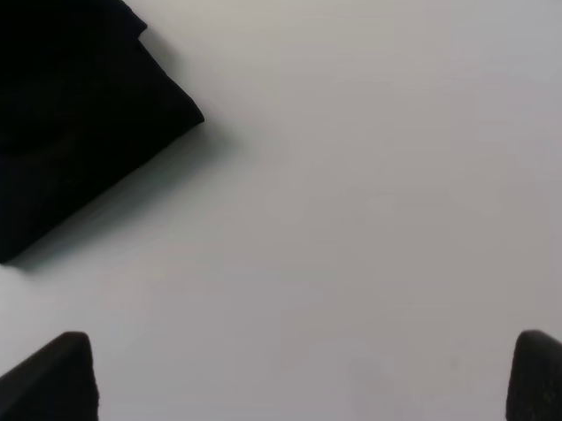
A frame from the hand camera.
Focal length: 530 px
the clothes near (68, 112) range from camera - 32.0 cm
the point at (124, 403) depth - 29.9 cm
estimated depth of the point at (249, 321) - 31.0 cm
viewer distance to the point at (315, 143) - 33.6 cm
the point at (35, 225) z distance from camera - 32.3 cm
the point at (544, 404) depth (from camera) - 10.3 cm
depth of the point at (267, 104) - 34.1 cm
